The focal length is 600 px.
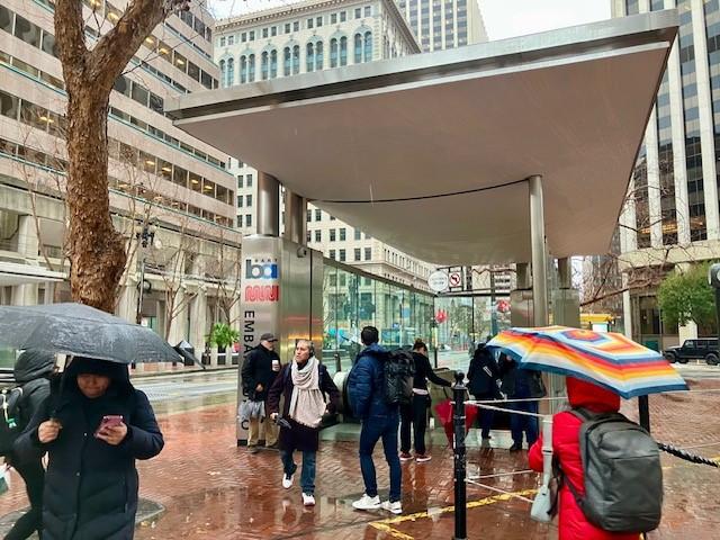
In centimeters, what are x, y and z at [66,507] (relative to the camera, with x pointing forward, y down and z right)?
(292, 116, -143)

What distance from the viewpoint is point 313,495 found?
21.3 ft

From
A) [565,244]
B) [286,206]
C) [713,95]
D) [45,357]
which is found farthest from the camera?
[713,95]

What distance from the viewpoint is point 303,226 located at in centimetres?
1092

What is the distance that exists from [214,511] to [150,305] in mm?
32788

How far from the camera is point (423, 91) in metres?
6.81

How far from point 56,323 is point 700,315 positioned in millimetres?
48385

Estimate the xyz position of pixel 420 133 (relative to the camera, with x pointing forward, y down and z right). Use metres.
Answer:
(8.01, -1.83, 0.81)

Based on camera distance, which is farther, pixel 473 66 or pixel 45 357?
pixel 473 66

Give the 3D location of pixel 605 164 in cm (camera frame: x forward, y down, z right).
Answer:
(930, -164, 382)

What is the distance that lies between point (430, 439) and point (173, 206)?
39.3 m

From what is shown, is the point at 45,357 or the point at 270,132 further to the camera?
the point at 270,132

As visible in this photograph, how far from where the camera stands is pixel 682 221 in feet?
154

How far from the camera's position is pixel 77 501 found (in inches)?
116

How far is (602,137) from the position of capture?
26.3 feet

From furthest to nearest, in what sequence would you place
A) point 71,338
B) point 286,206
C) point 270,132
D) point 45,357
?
point 286,206 > point 270,132 > point 45,357 > point 71,338

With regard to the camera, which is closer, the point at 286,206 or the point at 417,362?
the point at 417,362

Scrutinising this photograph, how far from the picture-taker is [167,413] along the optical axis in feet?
48.8

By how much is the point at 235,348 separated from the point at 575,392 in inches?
1611

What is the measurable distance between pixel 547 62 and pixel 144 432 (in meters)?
5.24

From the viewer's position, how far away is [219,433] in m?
11.4

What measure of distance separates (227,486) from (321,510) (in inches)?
62.2

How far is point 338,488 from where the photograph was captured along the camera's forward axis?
23.2 feet
